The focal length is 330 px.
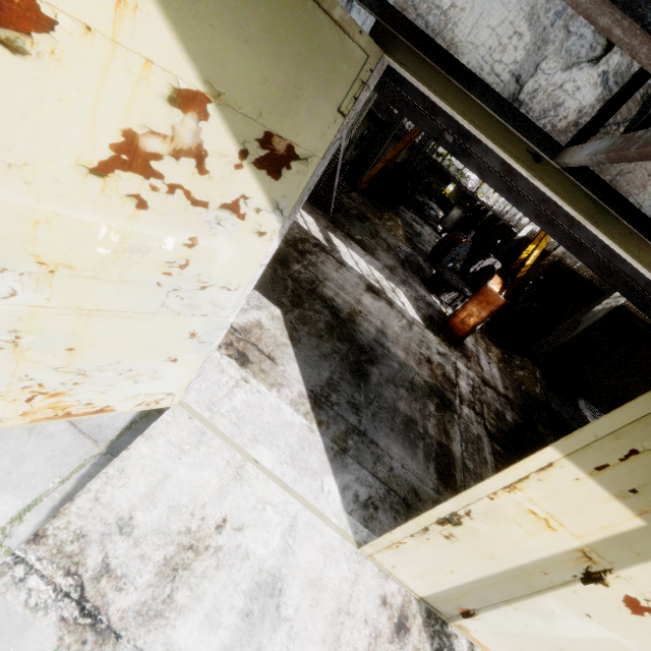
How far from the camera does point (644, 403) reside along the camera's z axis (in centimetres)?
227

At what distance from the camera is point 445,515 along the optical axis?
326 cm

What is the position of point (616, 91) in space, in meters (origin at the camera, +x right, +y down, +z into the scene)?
(1.54, -1.24, 1.72)

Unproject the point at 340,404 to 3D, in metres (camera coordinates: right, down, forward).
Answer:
(0.25, 1.35, 5.59)

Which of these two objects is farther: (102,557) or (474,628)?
(474,628)

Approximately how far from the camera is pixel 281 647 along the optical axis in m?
3.08

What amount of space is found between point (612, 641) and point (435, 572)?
1.71 m

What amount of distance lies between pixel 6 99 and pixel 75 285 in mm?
1073

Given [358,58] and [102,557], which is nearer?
[358,58]

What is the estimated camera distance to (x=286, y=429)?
4.57 meters

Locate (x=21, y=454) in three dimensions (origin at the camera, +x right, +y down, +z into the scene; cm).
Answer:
(-290, 123, 311)

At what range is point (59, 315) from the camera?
7.39 ft

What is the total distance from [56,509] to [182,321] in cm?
211

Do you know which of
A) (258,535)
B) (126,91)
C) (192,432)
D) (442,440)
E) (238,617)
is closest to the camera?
(126,91)

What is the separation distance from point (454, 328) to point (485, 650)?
308 inches

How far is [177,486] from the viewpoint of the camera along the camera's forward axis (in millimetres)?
3430

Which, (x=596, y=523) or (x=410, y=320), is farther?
(x=410, y=320)

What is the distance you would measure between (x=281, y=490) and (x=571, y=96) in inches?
169

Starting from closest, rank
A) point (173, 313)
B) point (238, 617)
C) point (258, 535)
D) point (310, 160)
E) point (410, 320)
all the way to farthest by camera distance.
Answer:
point (310, 160) < point (173, 313) < point (238, 617) < point (258, 535) < point (410, 320)

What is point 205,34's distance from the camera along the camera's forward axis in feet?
4.94

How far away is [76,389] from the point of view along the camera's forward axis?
287cm

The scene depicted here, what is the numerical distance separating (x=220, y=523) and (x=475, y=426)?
6.44 meters

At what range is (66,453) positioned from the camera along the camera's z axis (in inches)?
130
